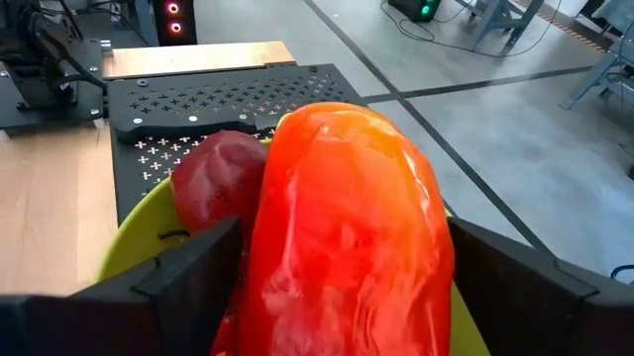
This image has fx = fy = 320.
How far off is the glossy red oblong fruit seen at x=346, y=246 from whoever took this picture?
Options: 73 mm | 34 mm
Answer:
73 mm
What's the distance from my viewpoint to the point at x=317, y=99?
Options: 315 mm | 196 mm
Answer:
315 mm
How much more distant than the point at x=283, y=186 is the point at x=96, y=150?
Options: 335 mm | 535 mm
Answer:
335 mm
